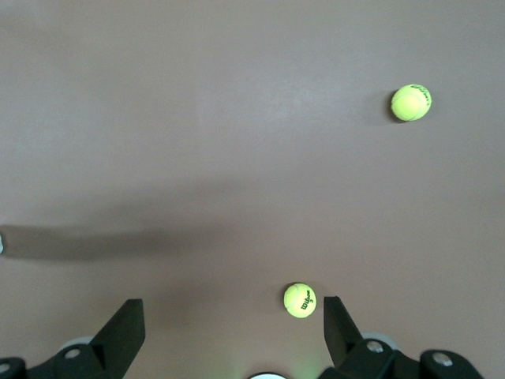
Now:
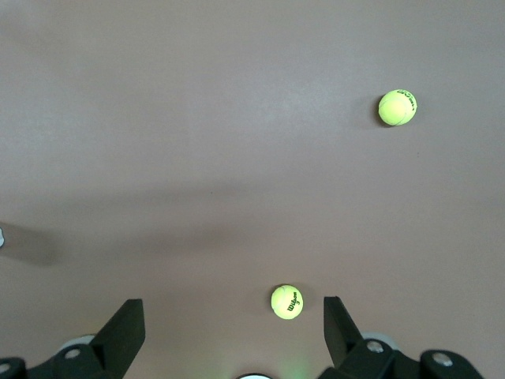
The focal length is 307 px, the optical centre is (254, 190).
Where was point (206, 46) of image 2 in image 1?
[216, 42]
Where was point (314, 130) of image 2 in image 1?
[326, 127]
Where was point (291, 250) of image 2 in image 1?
[303, 248]
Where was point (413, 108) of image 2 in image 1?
[428, 103]
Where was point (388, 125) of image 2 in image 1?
[401, 121]
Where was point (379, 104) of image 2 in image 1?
[392, 99]
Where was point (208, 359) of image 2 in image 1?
[220, 359]
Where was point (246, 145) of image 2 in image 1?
[257, 143]
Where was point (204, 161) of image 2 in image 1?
[215, 159]
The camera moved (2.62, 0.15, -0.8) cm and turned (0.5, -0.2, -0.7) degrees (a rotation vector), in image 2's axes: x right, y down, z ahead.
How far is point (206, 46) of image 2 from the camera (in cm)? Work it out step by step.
Same point in image 1: (216, 42)
Lens distortion: small
Without the rotation = (216, 42) rotated by (-0.5, 0.2, 0.7) degrees = (219, 45)
Disparity in x = 219 - 206 = 13 px
Pixels from centre = 219 - 254 = -35 px
Depth = (focal length · move right - pixels from centre · move ahead) / disparity = (307 · 2.62 - (-35) · (-0.8)) / 13 = (804.34 - 28) / 13 = 776.34 / 13 = 59.7 cm
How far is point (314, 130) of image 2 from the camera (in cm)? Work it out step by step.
Same point in image 1: (326, 127)
Lens distortion: small
Without the rotation = (326, 127) rotated by (-0.5, 0.2, 0.7) degrees = (328, 131)
Disparity in x = 328 - 314 = 14 px
Pixels from centre = 328 - 254 = 74 px
Depth = (focal length · move right - pixels from centre · move ahead) / disparity = (307 · 2.62 - 74 · (-0.8)) / 14 = (804.34 - (-59.2)) / 14 = 863.54 / 14 = 61.7 cm
